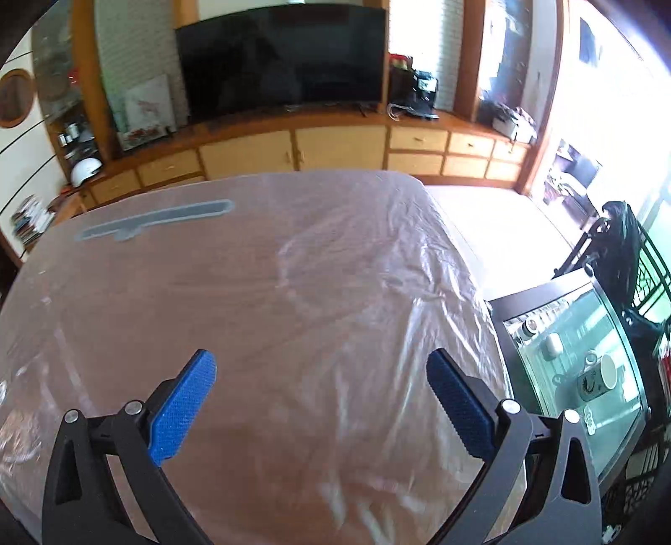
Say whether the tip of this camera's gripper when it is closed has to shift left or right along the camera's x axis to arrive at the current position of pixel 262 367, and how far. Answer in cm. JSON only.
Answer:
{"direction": "left", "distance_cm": 3.5}

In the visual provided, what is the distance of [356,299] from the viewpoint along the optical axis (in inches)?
6.46

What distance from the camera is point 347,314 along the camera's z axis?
157 mm

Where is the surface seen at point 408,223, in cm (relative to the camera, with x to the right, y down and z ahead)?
(7.4, -5.2, 21.1)

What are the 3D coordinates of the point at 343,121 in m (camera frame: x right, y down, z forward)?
(0.117, -0.922, 1.264)

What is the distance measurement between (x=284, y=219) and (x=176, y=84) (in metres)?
1.953

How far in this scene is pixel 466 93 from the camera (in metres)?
1.399

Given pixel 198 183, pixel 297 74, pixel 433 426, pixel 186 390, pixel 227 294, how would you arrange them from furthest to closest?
pixel 297 74, pixel 198 183, pixel 227 294, pixel 433 426, pixel 186 390

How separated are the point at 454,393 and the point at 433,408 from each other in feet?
0.159

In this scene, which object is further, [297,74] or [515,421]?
[297,74]

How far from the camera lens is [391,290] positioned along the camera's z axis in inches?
6.62

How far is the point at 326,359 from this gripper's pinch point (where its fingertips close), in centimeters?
1.2

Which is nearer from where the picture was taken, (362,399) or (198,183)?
(362,399)

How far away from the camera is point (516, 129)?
1259 mm

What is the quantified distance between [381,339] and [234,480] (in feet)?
0.373

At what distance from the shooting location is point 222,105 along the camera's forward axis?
1203mm

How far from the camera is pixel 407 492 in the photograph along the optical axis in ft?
0.301

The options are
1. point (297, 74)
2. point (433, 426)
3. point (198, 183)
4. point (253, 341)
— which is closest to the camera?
point (433, 426)

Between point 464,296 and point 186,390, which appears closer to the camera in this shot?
point 186,390

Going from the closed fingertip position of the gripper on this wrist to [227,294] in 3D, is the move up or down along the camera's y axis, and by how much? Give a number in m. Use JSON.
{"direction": "up", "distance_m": 0.029}

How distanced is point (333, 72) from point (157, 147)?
1198 millimetres

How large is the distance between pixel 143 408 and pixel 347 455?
94mm

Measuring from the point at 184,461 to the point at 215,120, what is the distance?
179.4cm

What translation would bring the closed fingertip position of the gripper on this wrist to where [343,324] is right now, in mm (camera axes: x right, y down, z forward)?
(11, -12, 24)

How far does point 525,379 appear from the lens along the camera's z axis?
0.356 m

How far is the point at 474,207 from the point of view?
59.61 inches

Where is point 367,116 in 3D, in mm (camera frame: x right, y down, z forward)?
(267, -1016, 1317)
